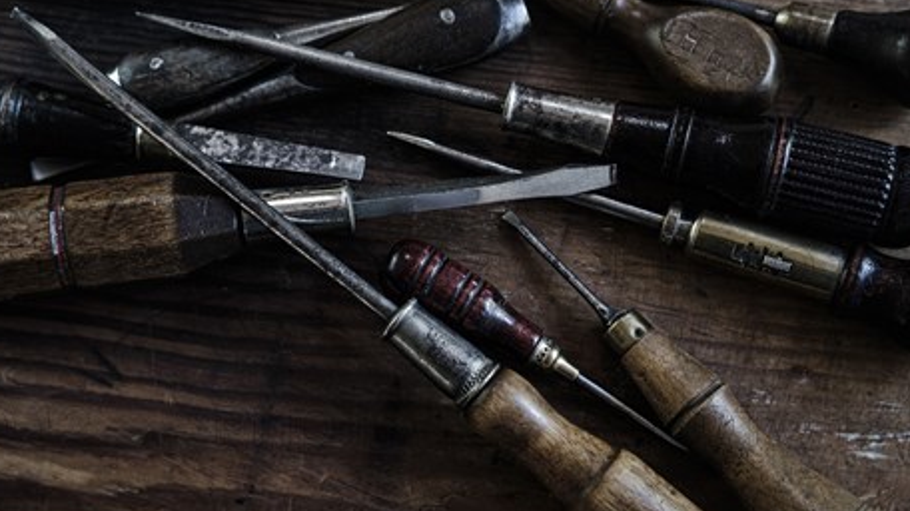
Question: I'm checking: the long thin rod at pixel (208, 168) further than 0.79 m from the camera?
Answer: no

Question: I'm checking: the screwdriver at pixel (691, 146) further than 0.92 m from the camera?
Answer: no

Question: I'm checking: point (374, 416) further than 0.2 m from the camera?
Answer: yes

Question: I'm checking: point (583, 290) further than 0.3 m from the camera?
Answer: yes

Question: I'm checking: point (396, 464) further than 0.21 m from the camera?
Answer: yes

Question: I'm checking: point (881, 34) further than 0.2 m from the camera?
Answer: yes

